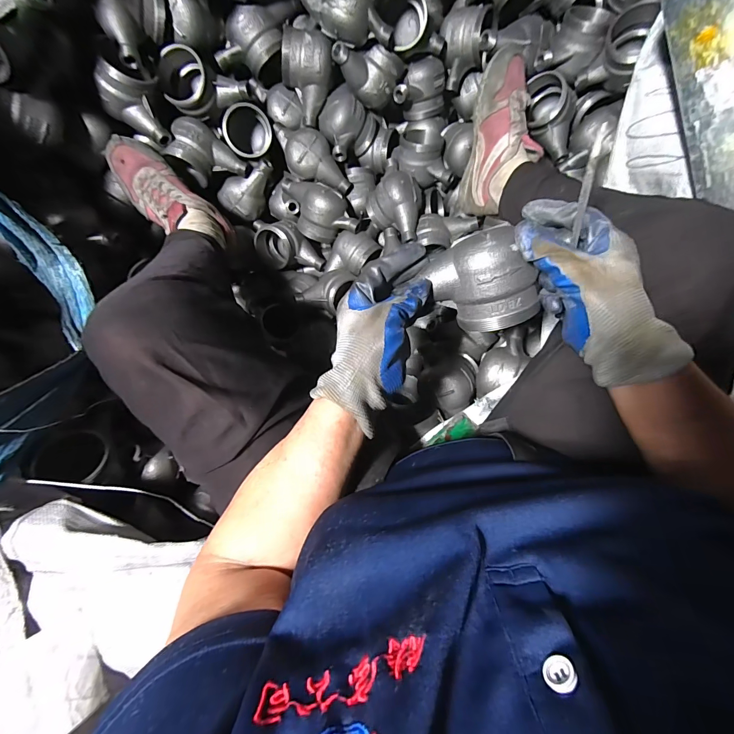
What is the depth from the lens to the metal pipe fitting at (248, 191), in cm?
66.0
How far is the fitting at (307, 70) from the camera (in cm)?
60.0
